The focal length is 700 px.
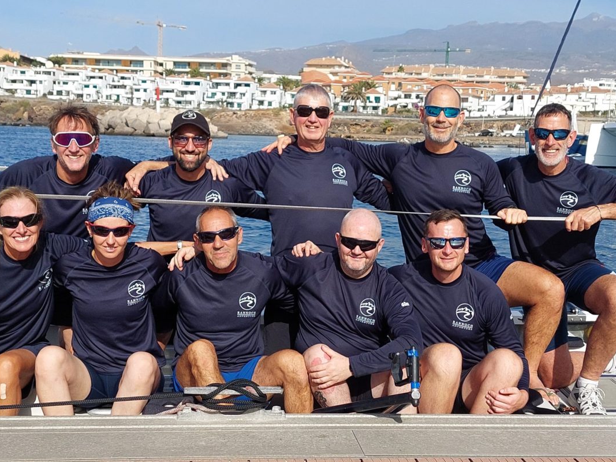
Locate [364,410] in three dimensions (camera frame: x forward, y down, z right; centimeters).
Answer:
(347, 89, 28)

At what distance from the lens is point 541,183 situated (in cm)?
460

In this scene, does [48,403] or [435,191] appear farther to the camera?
[435,191]

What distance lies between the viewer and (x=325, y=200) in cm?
450

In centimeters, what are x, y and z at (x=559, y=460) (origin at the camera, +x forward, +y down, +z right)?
(279, 90, 99)

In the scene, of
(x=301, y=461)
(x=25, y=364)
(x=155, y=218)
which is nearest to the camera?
(x=301, y=461)

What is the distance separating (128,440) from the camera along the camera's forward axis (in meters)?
2.71

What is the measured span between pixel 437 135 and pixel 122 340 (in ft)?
7.69

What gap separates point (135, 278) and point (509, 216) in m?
2.29

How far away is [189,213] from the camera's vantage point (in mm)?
4423

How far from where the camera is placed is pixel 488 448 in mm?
2824

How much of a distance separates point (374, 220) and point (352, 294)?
453mm

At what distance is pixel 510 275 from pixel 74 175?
275 centimetres

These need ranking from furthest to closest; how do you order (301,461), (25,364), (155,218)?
(155,218) → (25,364) → (301,461)

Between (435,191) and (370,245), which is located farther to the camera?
(435,191)

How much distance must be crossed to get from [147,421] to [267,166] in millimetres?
2259

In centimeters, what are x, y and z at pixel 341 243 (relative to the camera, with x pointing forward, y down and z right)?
(380, 7, 18)

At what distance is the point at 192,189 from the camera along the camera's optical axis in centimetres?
444

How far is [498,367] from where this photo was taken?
3.54 meters

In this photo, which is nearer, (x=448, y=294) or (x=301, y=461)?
(x=301, y=461)

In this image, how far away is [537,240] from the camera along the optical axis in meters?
4.58

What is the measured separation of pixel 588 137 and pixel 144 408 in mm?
35876

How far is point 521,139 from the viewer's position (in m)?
67.1
